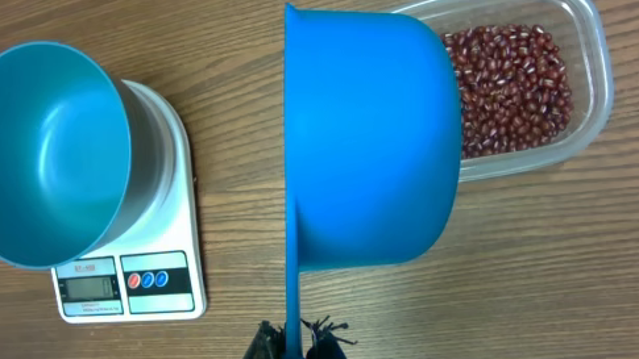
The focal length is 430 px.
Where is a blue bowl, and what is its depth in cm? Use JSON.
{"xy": [49, 119], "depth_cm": 37.7}
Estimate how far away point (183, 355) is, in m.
0.393
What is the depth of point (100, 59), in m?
0.420
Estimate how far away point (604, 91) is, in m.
0.247
